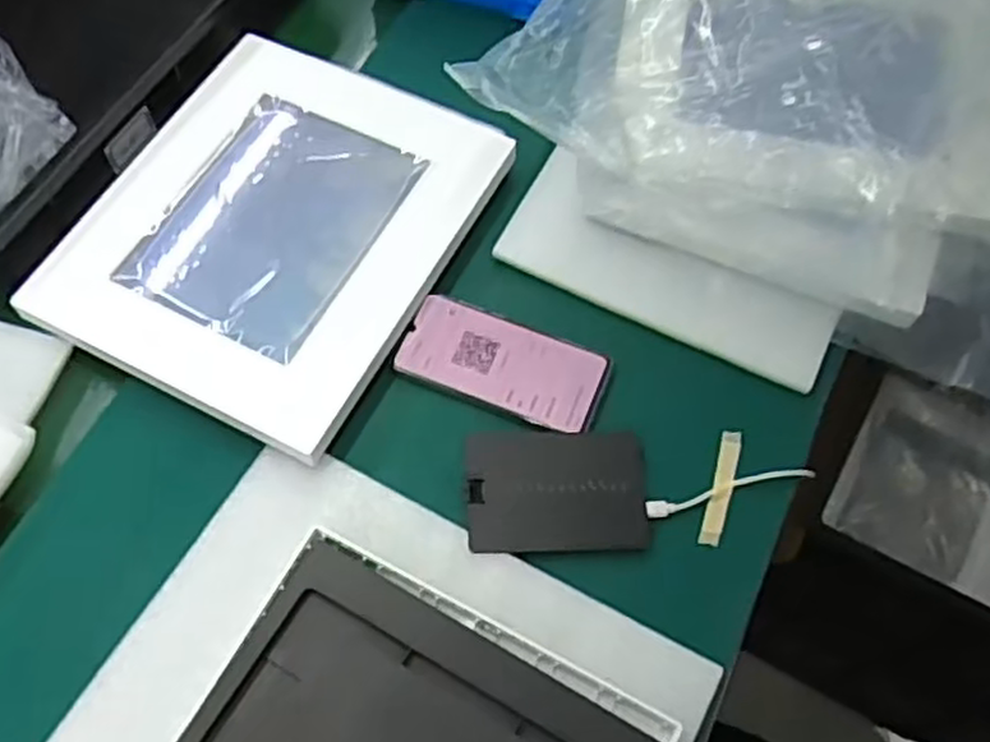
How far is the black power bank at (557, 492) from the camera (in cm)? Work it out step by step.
Opposite edges: (465, 490), (646, 490)
Physical span across the line of sight ~ 12.0 cm
Apparent span = 646 - 465 = 181 px
Focal length ~ 860 px
Depth = focal length * physical span / apparent span = 860 * 12.0 / 181 = 57.0 cm
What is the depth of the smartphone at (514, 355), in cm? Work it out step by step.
Opposite edges: (407, 331), (596, 403)
Physical span across the line of sight ~ 14.4 cm
Apparent span = sqrt((596 - 407)**2 + (403 - 331)**2) = 202 px
Depth = focal length * physical span / apparent span = 860 * 14.4 / 202 = 61.3 cm
